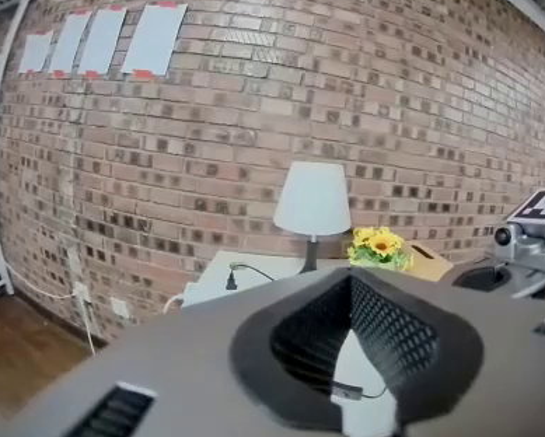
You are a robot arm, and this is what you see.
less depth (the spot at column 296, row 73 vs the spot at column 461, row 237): The spot at column 296, row 73.
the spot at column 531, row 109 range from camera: 19.2 inches.
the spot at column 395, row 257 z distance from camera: 21.9 inches.
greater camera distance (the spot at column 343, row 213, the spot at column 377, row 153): The spot at column 377, row 153.
